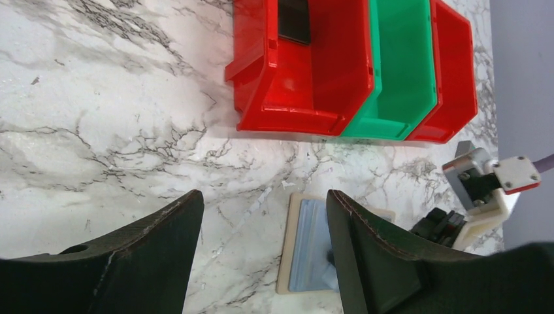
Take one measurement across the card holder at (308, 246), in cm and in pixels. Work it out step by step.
Actual span ≈ 10.6 cm
Edge pixels: (303, 194), (307, 292)
Span in the image = sqrt((307 - 303)^2 + (292 - 194)^2) = 98 px
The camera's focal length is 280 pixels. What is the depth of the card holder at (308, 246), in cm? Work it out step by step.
Distance from the camera = focal length * actual span / span in the image = 280 * 10.6 / 98 = 30.3 cm
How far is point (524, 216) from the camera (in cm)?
63.5
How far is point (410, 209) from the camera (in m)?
0.431
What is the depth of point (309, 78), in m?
0.325
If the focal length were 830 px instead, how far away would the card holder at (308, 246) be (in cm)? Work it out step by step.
Distance from the camera = focal length * actual span / span in the image = 830 * 10.6 / 98 = 89.8 cm
